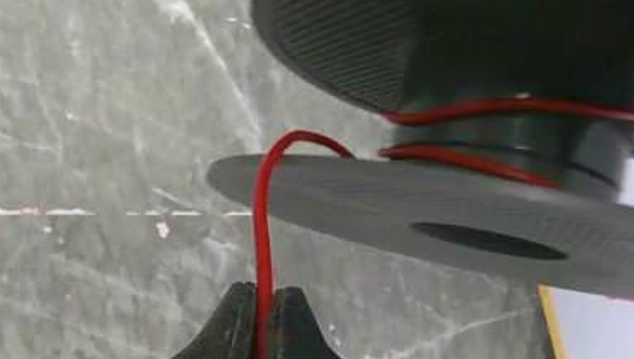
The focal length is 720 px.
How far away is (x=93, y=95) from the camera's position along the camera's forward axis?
374mm

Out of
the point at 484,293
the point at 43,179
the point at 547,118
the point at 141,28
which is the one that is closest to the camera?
the point at 547,118

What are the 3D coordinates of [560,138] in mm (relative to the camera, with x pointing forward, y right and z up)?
(210, 70, 12)

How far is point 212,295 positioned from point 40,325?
9.3 centimetres

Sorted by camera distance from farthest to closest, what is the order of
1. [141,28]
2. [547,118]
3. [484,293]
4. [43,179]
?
[484,293], [141,28], [43,179], [547,118]

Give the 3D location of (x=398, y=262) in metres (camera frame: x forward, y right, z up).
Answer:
(0.464, 0.052, -0.054)

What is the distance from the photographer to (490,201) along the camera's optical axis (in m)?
0.172

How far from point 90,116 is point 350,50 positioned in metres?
0.190

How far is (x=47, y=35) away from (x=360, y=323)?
246 millimetres

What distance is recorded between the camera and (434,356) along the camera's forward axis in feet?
1.557

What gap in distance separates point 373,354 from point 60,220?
8.23 inches

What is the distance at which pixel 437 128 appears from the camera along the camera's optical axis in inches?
8.86

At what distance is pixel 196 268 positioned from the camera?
1.306 feet

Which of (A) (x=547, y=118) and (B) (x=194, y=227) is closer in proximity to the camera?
(A) (x=547, y=118)

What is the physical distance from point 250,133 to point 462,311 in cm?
19.2

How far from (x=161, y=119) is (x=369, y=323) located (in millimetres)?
181

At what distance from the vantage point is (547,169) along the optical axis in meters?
0.209

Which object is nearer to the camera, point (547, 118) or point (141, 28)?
point (547, 118)

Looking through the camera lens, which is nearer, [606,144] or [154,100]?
[606,144]

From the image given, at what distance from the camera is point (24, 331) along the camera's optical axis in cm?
35.4

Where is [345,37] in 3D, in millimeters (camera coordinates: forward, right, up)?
(229, 9, 45)

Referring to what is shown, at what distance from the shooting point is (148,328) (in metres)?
0.384

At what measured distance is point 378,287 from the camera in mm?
455
